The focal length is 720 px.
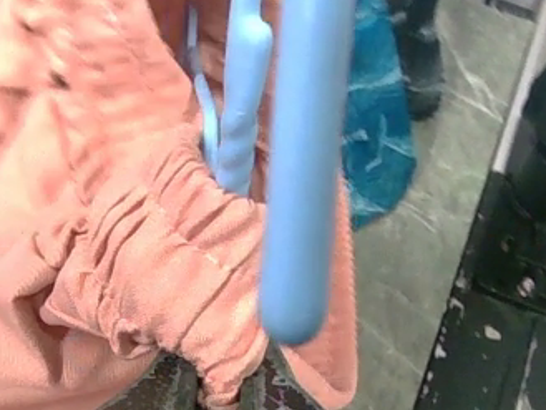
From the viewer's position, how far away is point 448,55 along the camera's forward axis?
0.660 m

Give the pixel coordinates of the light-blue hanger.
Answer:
[299, 98]

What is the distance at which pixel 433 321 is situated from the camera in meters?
0.492

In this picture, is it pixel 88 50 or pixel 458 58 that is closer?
pixel 88 50

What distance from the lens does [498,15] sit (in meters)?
0.704

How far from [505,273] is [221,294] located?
1.414 ft

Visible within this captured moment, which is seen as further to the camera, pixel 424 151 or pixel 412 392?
pixel 424 151

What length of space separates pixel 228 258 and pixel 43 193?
63 mm

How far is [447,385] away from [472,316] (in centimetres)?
5.8

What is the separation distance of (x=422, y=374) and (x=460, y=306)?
62 millimetres

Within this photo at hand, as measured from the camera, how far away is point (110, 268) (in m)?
0.130

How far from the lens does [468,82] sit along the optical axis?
64.0 cm

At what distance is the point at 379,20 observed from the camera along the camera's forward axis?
0.472 meters

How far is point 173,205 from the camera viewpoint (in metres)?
0.132

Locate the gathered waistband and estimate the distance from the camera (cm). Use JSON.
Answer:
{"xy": [198, 287], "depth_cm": 11.9}

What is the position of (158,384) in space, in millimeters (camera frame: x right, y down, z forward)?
(-17, 27, 104)

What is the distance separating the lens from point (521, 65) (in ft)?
2.186

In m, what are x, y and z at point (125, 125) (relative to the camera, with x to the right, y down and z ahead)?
(-0.036, -0.019, 0.174)

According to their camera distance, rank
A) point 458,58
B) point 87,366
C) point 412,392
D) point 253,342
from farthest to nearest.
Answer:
1. point 458,58
2. point 412,392
3. point 87,366
4. point 253,342
